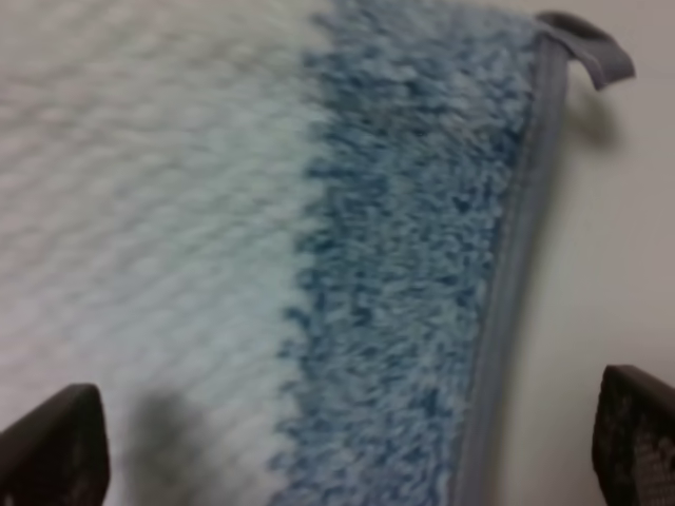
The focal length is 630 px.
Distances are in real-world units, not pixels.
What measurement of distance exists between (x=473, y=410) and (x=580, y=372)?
4.5cm

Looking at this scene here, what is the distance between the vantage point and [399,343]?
15.0 cm

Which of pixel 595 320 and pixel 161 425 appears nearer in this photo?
pixel 161 425

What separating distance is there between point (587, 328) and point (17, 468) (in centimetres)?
14.8

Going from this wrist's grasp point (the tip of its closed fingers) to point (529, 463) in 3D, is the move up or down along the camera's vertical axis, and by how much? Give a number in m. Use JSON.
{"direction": "down", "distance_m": 0.028}

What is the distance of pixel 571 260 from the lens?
178 mm

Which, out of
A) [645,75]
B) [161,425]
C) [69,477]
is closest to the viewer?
[69,477]

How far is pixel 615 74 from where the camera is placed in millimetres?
138

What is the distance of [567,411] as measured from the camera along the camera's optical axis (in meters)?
0.183

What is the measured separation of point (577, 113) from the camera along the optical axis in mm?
174

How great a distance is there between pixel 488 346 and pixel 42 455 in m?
0.103

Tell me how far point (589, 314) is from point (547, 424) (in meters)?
0.033

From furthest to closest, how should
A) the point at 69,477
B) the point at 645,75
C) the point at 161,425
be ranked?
the point at 645,75 > the point at 161,425 > the point at 69,477

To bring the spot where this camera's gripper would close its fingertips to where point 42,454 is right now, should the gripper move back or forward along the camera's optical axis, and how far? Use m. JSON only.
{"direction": "back", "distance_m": 0.027}

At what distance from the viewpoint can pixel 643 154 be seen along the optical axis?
6.96 inches

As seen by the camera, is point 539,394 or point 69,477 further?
point 539,394

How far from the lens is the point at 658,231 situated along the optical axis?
7.06 inches

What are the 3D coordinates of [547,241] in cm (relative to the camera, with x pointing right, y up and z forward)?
(5.9, 0.4, 17.7)

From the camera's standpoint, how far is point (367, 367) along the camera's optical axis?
0.148 meters

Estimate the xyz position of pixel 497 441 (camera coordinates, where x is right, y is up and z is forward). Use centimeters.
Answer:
(4.6, -5.2, 18.2)

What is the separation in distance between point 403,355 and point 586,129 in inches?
3.23

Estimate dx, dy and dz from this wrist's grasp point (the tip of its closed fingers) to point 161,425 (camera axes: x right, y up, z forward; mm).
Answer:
(-44, -7, 25)

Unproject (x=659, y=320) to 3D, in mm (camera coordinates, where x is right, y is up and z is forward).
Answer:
(92, -18, 182)

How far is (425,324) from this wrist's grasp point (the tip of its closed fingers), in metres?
0.039

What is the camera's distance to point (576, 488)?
18.4 cm

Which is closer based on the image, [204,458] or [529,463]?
[204,458]
